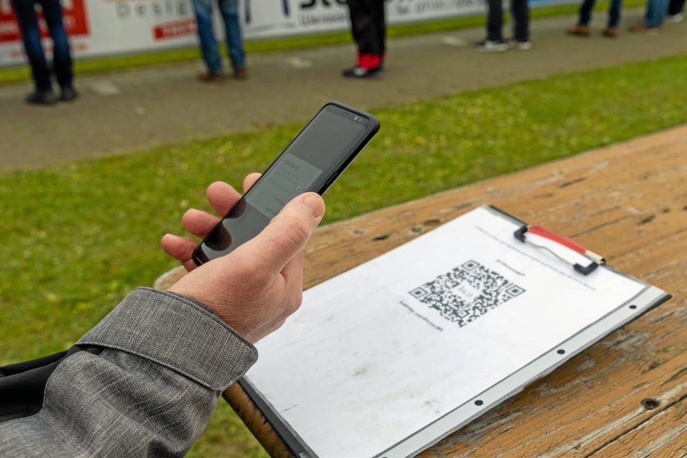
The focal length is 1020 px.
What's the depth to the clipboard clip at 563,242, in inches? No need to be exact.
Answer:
42
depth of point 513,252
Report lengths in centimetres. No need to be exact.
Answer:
107
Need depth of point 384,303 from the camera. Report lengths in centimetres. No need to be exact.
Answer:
104
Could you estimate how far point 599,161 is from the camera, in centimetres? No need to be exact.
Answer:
139
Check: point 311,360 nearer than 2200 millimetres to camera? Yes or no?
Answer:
yes
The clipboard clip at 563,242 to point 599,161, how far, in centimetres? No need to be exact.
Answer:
37
